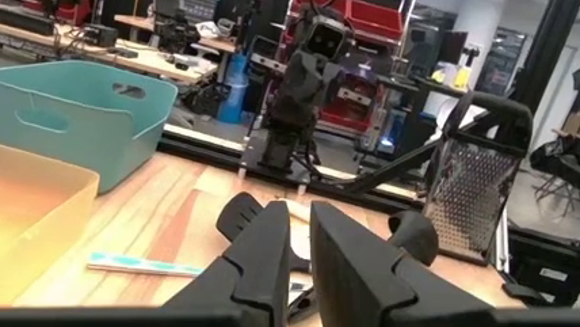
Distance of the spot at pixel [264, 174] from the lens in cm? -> 75.1
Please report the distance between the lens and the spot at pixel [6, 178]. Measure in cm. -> 44.8
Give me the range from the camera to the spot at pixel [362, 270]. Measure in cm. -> 7.1
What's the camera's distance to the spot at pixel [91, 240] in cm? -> 44.2
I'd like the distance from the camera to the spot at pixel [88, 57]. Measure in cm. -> 195.5
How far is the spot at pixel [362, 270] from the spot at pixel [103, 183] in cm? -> 51.9
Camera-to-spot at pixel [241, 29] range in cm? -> 423.2
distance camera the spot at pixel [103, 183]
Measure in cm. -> 53.0
